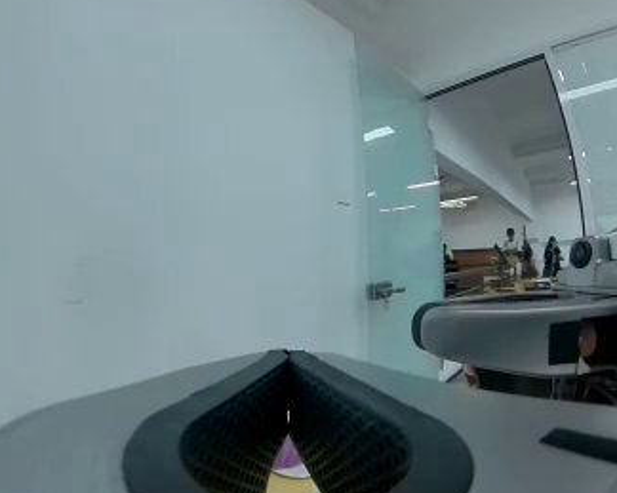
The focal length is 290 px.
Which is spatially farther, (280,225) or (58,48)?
(280,225)

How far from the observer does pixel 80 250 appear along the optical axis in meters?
0.652

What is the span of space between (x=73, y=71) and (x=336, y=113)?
114.0 cm

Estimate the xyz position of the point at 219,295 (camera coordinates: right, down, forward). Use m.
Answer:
(-0.294, 0.171, 0.940)

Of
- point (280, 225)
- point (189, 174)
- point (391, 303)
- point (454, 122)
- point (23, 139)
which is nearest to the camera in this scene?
point (23, 139)

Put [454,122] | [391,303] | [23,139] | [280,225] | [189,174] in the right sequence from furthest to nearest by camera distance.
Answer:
[454,122]
[391,303]
[280,225]
[189,174]
[23,139]

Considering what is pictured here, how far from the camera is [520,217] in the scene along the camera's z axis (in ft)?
15.769

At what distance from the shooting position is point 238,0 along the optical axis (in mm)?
972

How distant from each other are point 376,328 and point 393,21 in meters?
2.406

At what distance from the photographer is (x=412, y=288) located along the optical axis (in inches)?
65.80

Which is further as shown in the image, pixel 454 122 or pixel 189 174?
pixel 454 122

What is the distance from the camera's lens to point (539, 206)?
496.6cm

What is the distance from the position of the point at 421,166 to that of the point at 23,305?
208.9cm

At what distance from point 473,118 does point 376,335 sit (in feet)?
10.123

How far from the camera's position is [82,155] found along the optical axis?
25.29 inches

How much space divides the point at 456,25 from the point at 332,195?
175.7cm

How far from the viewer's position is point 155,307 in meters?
0.794

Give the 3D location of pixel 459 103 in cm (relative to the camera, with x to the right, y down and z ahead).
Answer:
(173.1, -155.5, 281.1)

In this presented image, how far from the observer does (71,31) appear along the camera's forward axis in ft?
1.853

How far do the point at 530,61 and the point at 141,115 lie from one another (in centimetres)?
223.5

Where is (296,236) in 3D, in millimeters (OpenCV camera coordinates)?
(-50, -38, 1162)

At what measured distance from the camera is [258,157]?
1045mm

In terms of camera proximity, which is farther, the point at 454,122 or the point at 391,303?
the point at 454,122
